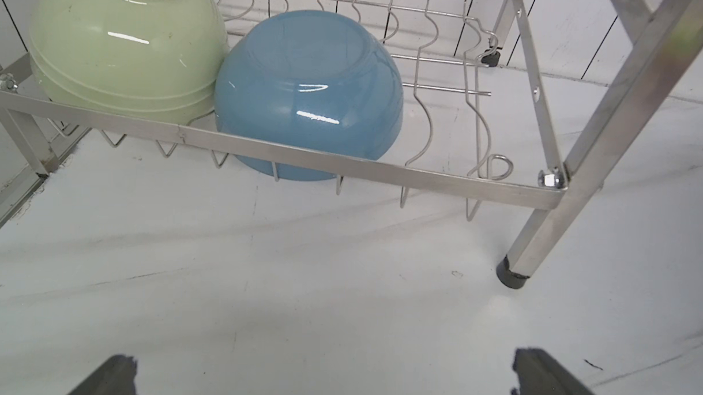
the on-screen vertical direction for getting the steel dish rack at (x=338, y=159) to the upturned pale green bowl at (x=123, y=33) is up
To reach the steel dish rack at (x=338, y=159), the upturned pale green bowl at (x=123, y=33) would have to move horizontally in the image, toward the right.
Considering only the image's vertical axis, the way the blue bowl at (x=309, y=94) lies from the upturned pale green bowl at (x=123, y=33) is down.
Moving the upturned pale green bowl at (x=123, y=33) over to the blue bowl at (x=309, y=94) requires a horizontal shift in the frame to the right.
